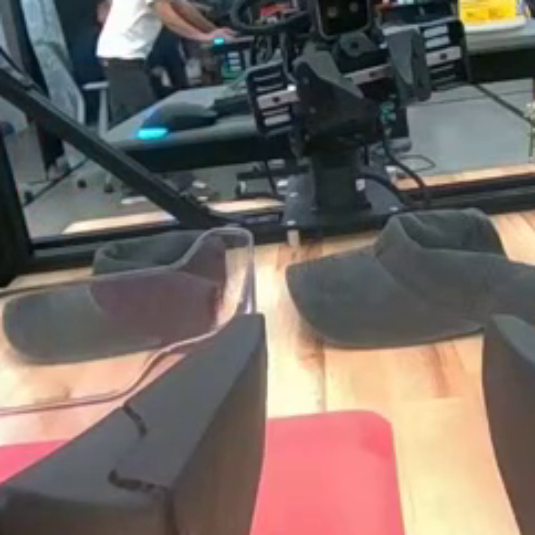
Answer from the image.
sensor-to-dark cloth seen at (x=412, y=292) distance	54 cm
the dark cloth seen at (x=412, y=292) breadth	16 cm
